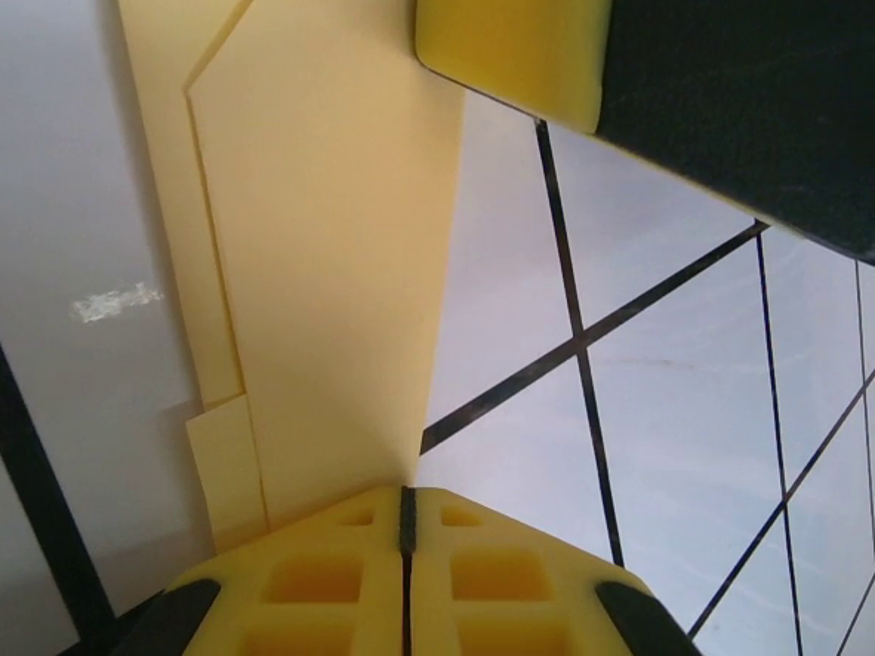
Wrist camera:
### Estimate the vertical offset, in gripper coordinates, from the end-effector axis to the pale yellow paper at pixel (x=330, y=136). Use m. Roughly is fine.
0.06 metres up

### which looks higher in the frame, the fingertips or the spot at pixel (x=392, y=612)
the fingertips

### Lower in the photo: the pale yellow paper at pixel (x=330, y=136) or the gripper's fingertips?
the gripper's fingertips

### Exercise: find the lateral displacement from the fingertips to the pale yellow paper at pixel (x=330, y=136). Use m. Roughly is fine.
0.01 metres left

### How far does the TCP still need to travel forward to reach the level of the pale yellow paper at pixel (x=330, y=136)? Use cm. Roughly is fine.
2 centimetres

